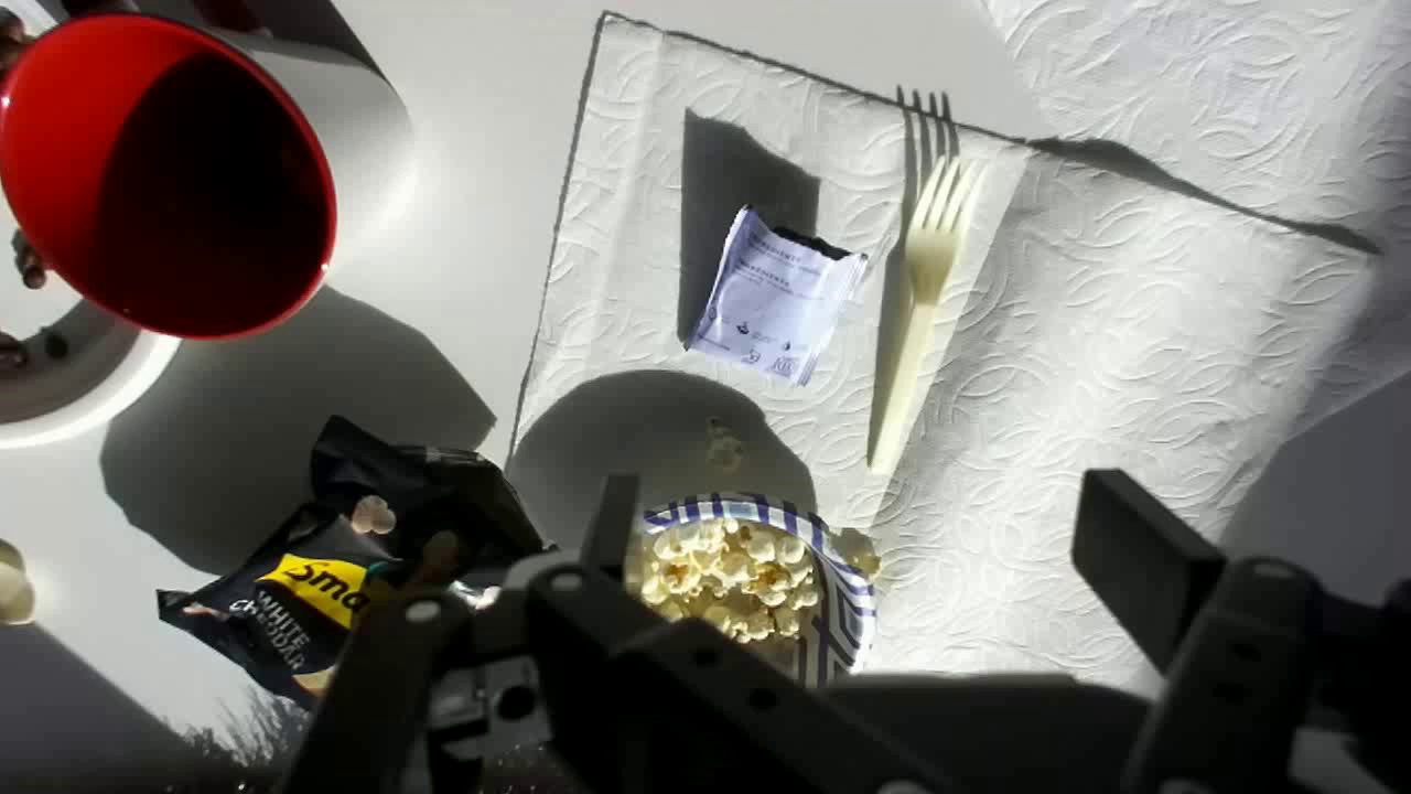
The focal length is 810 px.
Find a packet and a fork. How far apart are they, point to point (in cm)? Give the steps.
Packet: at (786, 277), depth: about 34.8 cm
Fork: at (943, 211), depth: about 36.0 cm
Difference in the image plane: about 7.7 cm
Depth difference = 36.0 - 34.8 = 1.2 cm
Total distance = sqrt(difference in the image plane^2 + depth difference^2) = sqrt(7.7^2 + 1.2^2) = 7.8 cm
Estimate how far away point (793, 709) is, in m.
0.083
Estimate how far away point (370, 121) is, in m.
0.287
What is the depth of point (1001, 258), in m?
0.370
